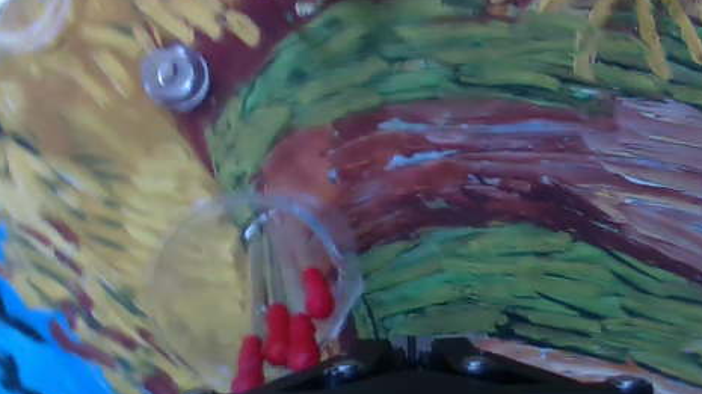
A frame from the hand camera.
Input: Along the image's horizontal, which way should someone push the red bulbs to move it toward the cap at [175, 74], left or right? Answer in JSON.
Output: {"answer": "left"}
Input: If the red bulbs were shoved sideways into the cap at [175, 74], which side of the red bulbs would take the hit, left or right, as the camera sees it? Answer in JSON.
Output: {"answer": "left"}
